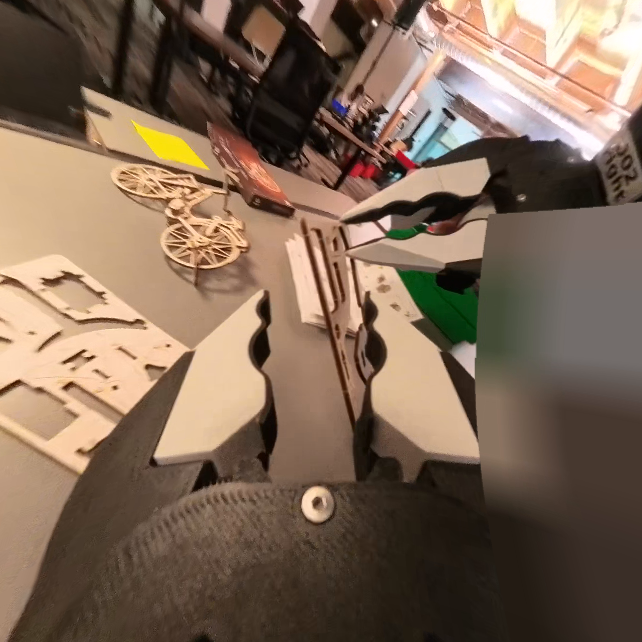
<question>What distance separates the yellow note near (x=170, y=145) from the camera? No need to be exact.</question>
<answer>0.40m</answer>
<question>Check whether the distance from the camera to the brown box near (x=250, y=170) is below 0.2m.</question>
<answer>no</answer>
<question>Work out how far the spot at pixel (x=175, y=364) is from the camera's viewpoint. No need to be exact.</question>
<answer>0.09m</answer>
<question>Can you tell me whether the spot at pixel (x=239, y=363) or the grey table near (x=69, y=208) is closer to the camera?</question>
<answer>the spot at pixel (x=239, y=363)</answer>
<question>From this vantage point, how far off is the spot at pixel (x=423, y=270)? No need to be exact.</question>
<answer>0.18m</answer>
